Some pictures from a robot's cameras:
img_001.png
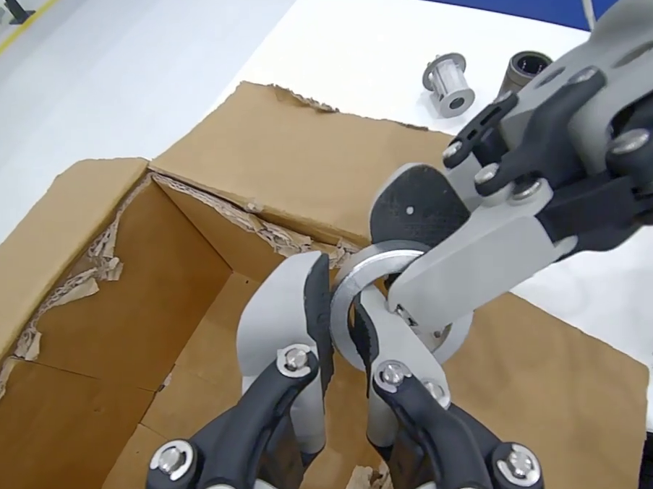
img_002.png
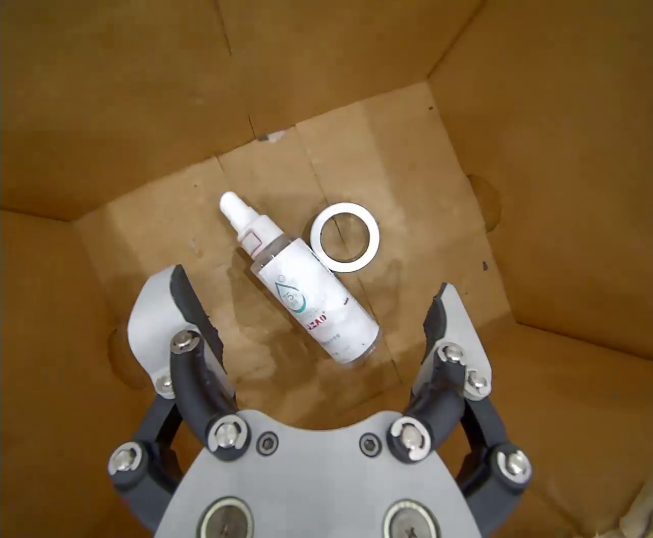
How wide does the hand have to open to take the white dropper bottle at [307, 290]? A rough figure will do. about 38 millimetres
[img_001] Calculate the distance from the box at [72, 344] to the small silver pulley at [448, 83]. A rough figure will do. about 470 millimetres
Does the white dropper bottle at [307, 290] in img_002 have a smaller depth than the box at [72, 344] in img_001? yep
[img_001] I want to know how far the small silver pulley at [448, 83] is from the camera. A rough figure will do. about 418 millimetres
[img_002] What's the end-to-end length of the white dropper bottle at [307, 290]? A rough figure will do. about 141 millimetres
